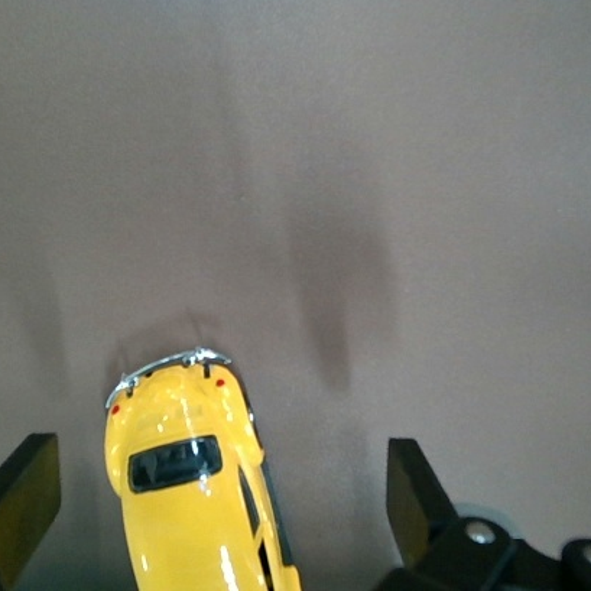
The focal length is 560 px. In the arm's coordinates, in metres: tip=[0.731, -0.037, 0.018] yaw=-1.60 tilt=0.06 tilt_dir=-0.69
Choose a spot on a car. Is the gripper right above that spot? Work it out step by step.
Car: pixel (187, 474)
Going straight down, the gripper lands at: (228, 450)
Gap right in the image ≈ -0.011 m
Gap up in the image ≈ 0.000 m
Image right, in the arm's axes = (cos(yaw), sin(yaw)) = (cos(-1.60), sin(-1.60)) = (-0.029, -1.000)
Image up, in the arm's axes = (-sin(yaw), cos(yaw)) = (1.000, -0.029)
Move = gap right × image right + gap up × image up = -0.011 × (-0.029, -1.000) + 0.000 × (1.000, -0.029) = (0.000, 0.011) m
Target = tip + move = (0.731, -0.037) + (0.000, 0.011) = (0.731, -0.026) m
Distance to move = √(0.000² + 0.011²) = 0.011 m
Lined up (within 0.02 m)? 0.011 < 0.02, so yes
